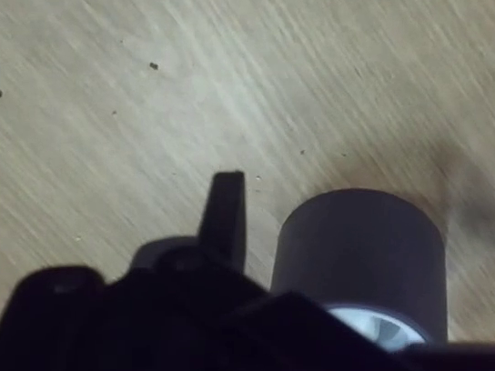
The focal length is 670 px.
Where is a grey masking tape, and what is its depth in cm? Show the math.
Position in the image: (361, 252)
Edge pixels: (281, 226), (445, 278)
Size in the image = sqrt((445 - 281)^2 + (278 - 226)^2) = 172 px
Physical size: about 9.2 cm
Distance from the camera = focal length * physical size / size in the image = 670 * 9.2 / 172 = 35.8 cm
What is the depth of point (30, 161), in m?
0.385
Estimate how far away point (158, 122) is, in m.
0.360
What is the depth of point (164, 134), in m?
0.364
